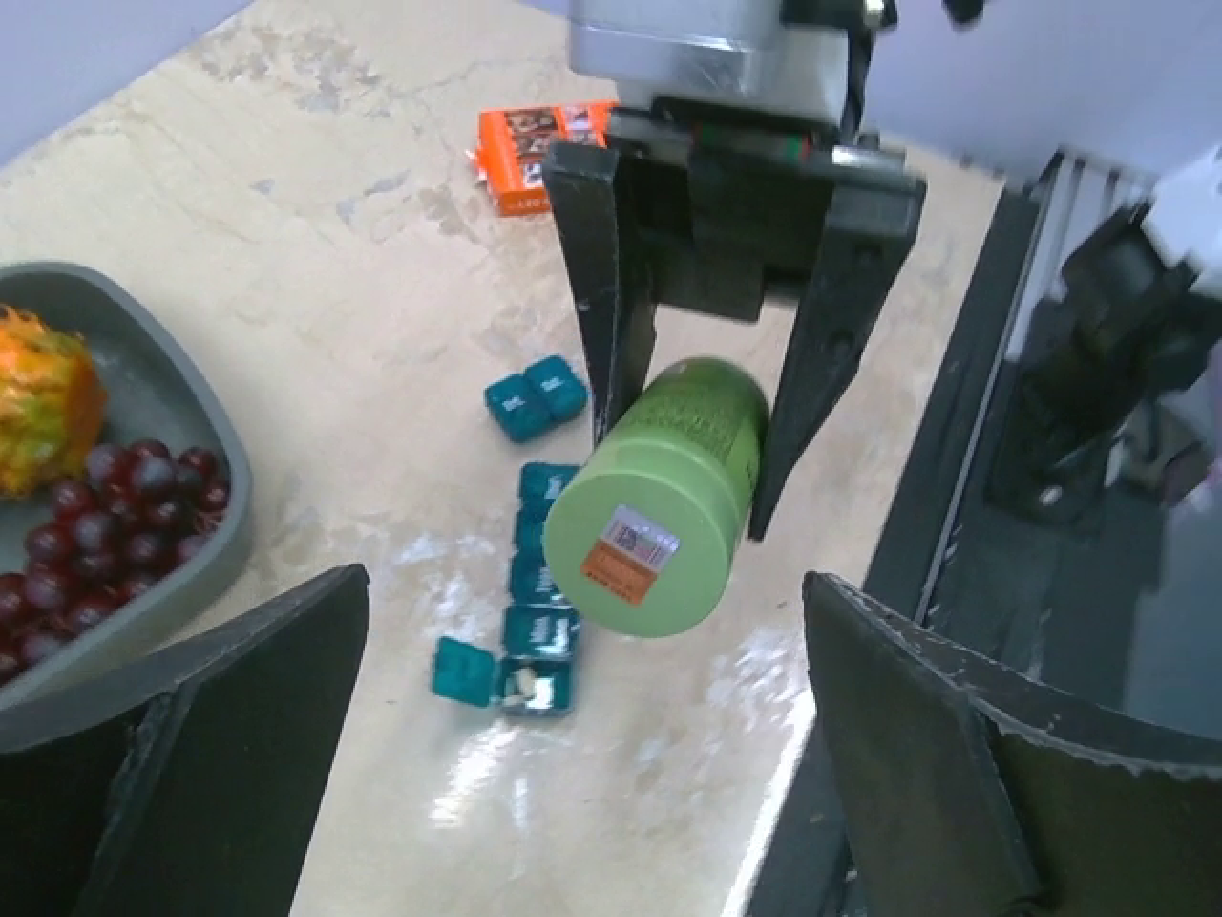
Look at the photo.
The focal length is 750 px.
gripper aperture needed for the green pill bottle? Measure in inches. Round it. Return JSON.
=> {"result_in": 2}
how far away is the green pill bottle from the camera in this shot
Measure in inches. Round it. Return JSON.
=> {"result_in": 7}
